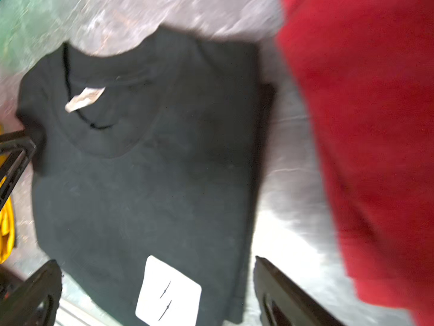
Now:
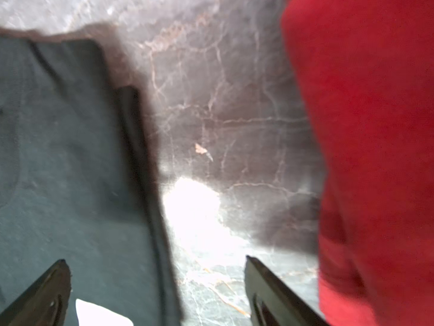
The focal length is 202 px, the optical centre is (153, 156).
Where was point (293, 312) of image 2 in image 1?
on the gripper
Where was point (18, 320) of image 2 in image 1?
on the gripper
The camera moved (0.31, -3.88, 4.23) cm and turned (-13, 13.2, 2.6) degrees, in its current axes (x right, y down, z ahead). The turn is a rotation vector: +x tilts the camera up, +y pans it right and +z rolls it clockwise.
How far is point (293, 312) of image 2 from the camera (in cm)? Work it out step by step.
Same point in image 1: it moves with the camera, so can't triangulate
Depth: about 6.3 cm
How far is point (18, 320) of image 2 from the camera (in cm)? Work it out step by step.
Same point in image 1: it moves with the camera, so can't triangulate
Depth: about 6.2 cm
